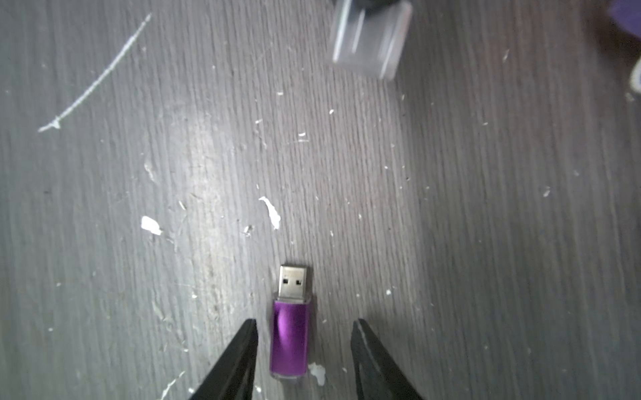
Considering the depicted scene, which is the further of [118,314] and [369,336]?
[118,314]

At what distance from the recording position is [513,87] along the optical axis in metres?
0.102

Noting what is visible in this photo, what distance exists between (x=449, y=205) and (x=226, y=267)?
0.356ft

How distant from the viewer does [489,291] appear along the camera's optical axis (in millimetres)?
102

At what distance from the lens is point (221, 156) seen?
109mm

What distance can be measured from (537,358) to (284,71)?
0.169 m

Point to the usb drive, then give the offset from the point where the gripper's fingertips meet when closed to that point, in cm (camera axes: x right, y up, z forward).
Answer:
(289,339), offset (-0.9, -0.6, 0.4)

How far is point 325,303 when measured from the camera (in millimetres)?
106

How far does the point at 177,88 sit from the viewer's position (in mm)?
110

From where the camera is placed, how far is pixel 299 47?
107 millimetres

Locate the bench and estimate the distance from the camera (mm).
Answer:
(139,173), 111 mm

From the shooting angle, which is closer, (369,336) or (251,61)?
(369,336)

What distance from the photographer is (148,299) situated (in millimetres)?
111

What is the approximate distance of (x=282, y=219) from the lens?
107 mm

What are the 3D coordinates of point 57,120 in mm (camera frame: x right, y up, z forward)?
(-128, 39, 114)

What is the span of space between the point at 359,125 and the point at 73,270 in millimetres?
157

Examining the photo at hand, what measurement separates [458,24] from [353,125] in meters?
0.065

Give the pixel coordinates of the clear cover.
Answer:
[370,38]

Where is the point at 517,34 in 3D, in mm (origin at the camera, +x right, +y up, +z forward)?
(95, 71, 102)
